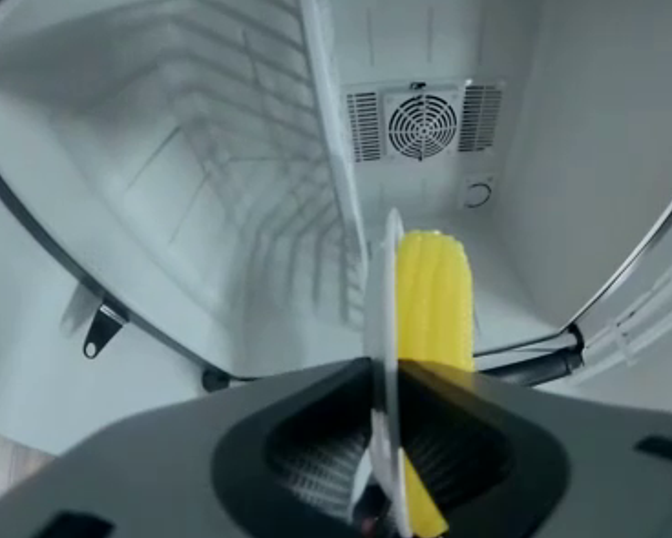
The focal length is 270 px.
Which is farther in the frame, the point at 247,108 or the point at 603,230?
the point at 247,108

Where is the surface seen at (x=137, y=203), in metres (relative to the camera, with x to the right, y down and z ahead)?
(-0.160, -0.047, 0.200)

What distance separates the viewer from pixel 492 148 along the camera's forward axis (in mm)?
293

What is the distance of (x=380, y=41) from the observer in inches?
8.16

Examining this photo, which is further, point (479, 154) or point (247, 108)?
point (479, 154)

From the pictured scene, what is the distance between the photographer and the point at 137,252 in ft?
0.657

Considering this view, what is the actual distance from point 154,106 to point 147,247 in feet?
0.407

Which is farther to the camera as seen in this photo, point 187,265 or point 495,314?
point 495,314

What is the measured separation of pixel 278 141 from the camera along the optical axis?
11.91 inches

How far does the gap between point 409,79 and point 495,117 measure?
119mm

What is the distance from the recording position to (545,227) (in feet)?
0.866

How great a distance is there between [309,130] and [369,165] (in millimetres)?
87

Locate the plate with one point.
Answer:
(391, 309)

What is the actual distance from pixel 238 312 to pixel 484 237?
0.361 m

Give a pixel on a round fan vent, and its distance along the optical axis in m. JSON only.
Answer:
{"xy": [426, 123], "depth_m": 0.270}

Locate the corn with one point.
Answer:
[437, 305]

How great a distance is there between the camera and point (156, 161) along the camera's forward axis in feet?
0.718

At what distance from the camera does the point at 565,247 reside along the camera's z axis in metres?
0.236

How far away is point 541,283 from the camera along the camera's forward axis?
29.0 centimetres

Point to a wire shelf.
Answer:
[322,108]

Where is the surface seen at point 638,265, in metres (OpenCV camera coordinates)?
(0.265, 0.008, 0.158)
